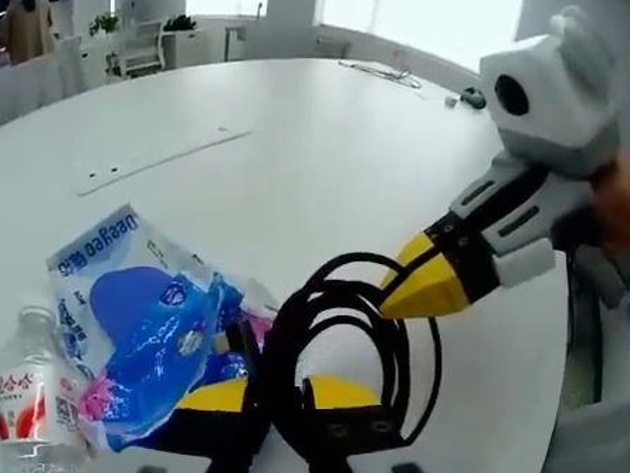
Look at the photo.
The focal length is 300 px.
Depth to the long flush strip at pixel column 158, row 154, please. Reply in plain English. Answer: About 0.384 metres from the camera.
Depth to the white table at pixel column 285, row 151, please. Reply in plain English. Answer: About 0.446 metres from the camera.
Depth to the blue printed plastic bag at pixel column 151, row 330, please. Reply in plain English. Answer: About 0.165 metres from the camera.
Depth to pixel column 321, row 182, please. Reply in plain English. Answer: About 0.392 metres from the camera.
